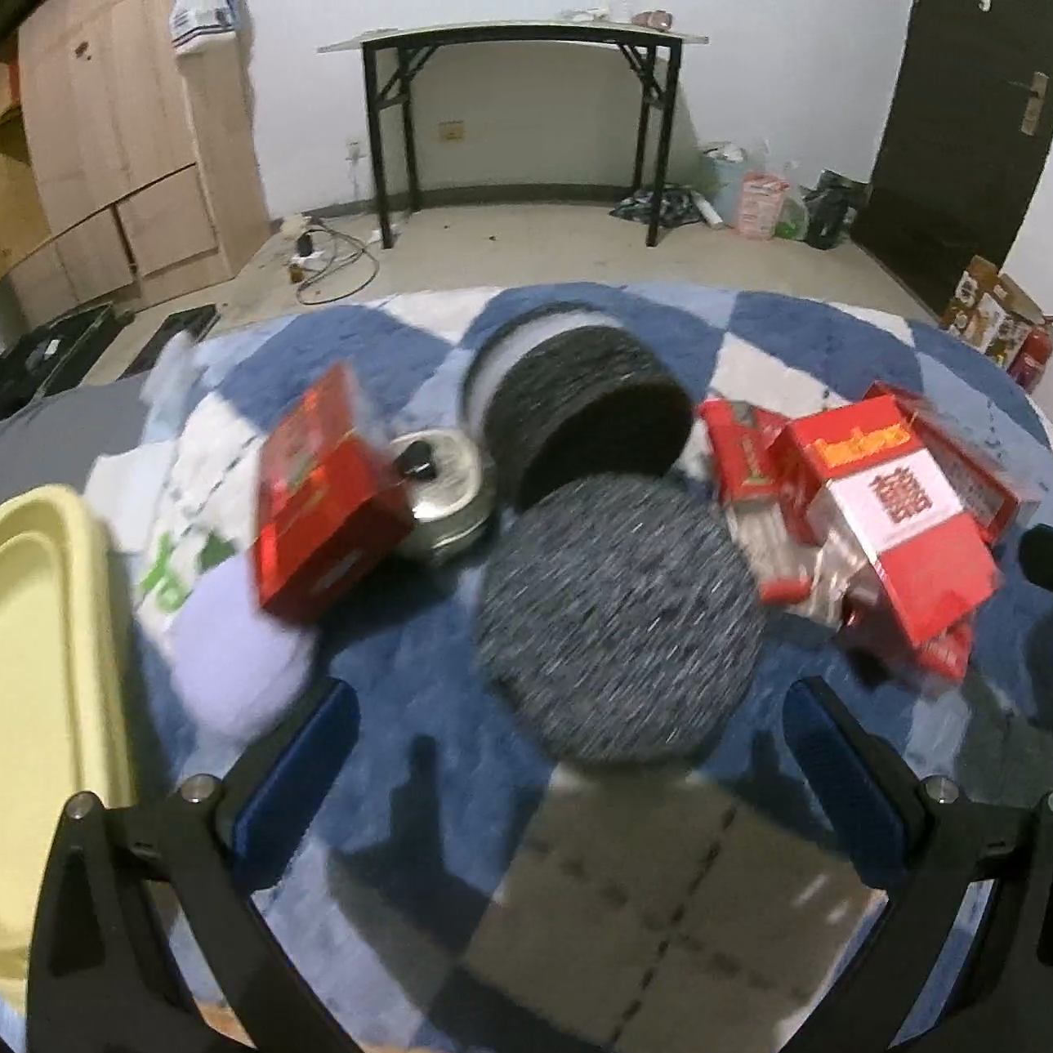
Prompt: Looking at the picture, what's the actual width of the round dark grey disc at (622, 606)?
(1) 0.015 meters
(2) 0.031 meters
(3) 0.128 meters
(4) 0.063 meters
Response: 4

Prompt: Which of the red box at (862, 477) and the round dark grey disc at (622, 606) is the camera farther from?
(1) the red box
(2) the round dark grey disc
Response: 1

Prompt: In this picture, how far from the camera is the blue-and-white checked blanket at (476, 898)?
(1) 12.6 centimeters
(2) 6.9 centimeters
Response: 1

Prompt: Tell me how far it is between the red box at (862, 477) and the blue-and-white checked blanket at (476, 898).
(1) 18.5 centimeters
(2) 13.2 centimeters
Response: 1

